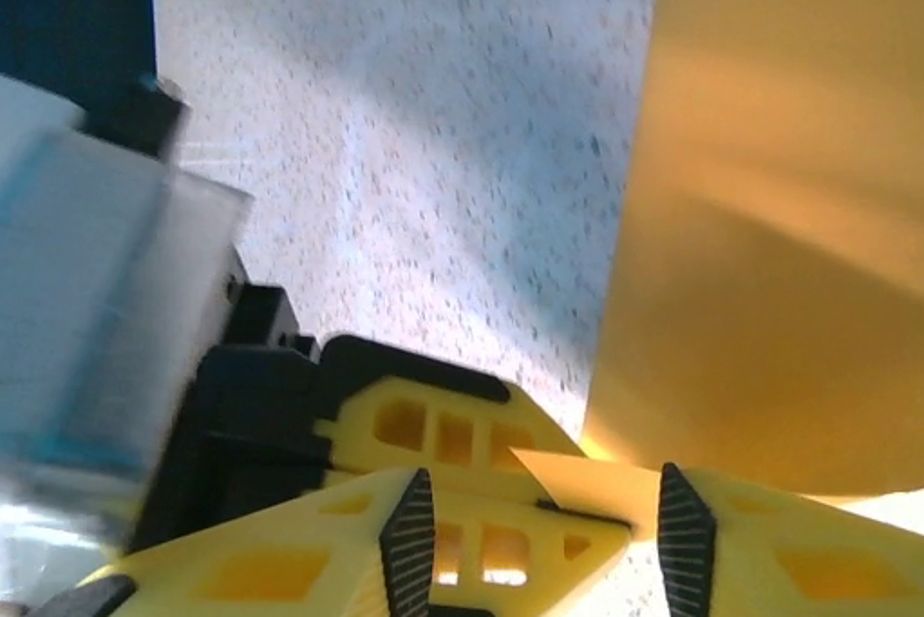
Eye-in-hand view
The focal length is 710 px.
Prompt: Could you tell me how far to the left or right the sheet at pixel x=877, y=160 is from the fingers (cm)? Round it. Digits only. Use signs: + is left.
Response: -6

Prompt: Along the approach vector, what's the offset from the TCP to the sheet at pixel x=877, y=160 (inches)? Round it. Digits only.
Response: 2

